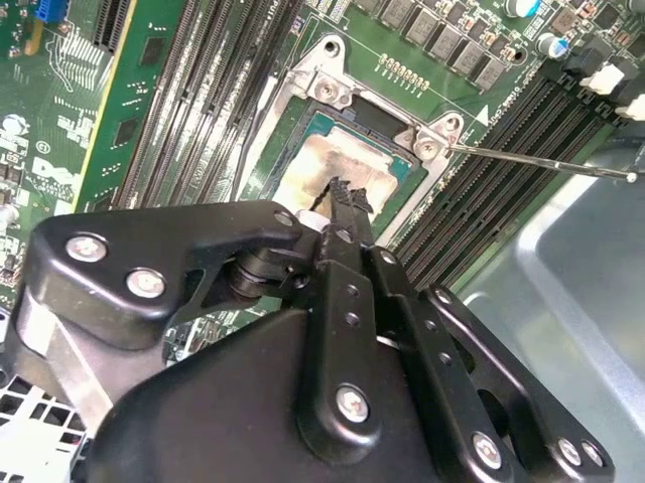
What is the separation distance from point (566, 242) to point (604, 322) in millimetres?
41

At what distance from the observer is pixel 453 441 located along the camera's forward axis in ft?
0.22

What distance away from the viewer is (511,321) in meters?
0.18

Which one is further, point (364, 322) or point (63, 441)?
point (63, 441)

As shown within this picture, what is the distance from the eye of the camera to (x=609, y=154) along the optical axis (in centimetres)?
16.6

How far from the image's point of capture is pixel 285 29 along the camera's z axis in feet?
0.45

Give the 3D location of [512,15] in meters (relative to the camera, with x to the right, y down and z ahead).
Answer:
(0.065, -0.077, 0.135)

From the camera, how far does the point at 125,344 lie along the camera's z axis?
65 mm

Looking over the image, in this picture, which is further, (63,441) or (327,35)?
(63,441)

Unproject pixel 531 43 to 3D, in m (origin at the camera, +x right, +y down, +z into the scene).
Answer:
(0.077, -0.071, 0.143)

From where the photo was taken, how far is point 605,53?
0.14m

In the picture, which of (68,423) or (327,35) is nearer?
(327,35)

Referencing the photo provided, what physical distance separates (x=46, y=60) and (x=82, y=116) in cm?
2.1

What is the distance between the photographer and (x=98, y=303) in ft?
0.20

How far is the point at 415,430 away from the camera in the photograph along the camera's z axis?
7.2 cm

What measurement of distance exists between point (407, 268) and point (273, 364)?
0.445ft

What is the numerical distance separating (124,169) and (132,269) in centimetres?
10.2

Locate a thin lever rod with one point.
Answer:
(544, 160)
